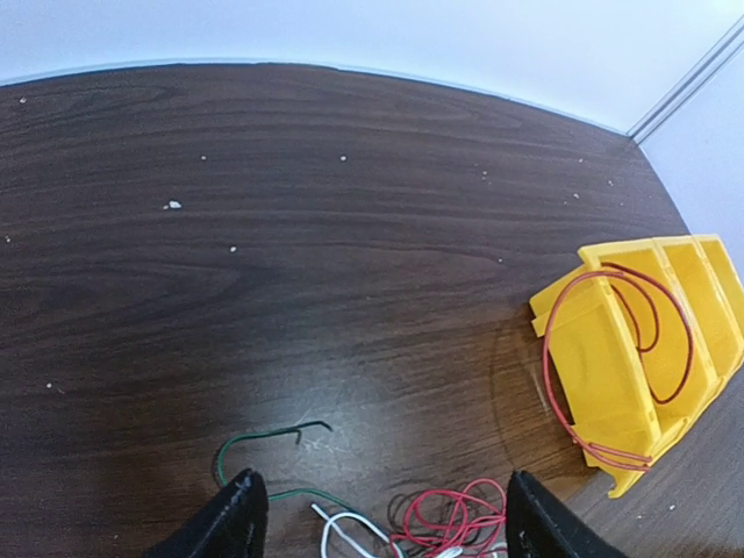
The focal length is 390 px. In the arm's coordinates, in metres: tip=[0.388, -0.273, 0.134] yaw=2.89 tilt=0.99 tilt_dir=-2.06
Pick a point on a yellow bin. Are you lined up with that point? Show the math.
Yellow bin: at (616, 413)
Spot straight below the gripper: (310, 491)
Error right in the picture ~ 0.192 m
Error up in the picture ~ 0.040 m
Picture right, in the arm's axes = (cos(yaw), sin(yaw)) = (cos(2.89), sin(2.89)) = (-0.969, 0.249)
Picture up, in the arm's axes = (-sin(yaw), cos(yaw)) = (-0.249, -0.969)
Move = error right * picture right + error up * picture up = 0.192 * (-0.969, 0.249) + 0.040 * (-0.249, -0.969) = (-0.196, 0.009) m
Target = tip + move = (0.388, -0.273) + (-0.196, 0.009) = (0.192, -0.264) m
Distance to move = sqrt((-0.196)**2 + 0.009**2) = 0.196 m
Lined up (within 0.02 m)? 0.196 >= 0.02, so no
